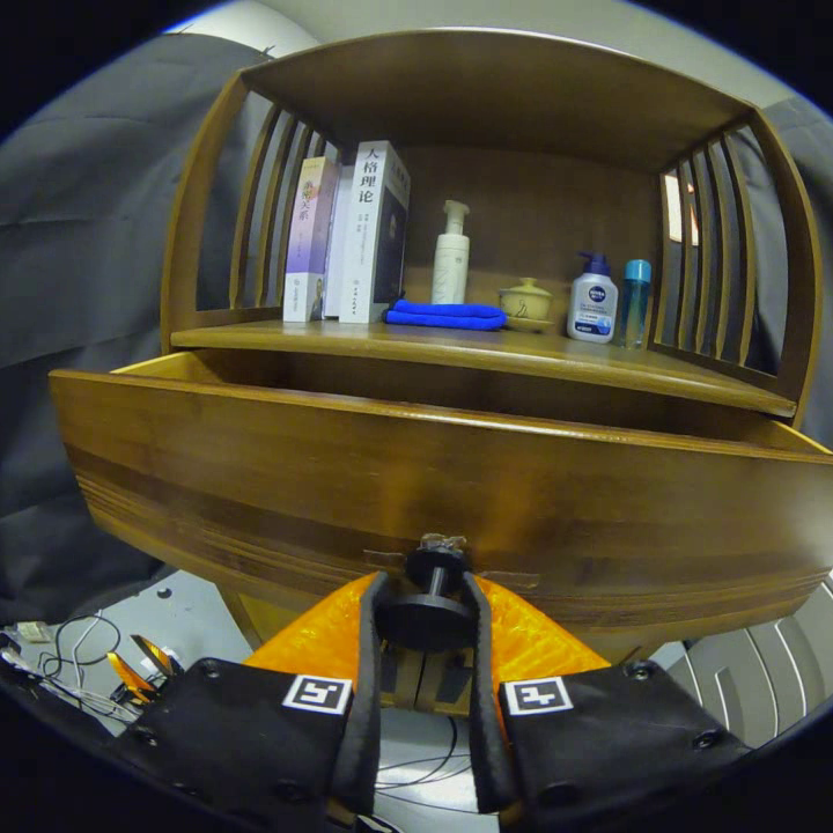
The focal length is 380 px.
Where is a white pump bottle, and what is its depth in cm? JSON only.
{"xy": [450, 255], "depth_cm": 41.6}
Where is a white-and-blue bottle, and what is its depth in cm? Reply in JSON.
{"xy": [594, 301], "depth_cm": 42.0}
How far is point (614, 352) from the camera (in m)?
0.341
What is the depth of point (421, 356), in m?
0.234
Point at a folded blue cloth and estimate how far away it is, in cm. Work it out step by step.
Location: (446, 315)
Endpoints: (387, 312), (506, 319)
Apparent span = sqrt((506 - 387)^2 + (319 - 312)^2) = 119 px
Actual span: about 12.9 cm
Depth = focal length * actual span / apparent span = 380 * 12.9 / 119 = 41.2 cm
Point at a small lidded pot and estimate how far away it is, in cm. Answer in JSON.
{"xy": [526, 303], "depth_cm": 43.1}
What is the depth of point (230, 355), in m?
0.298
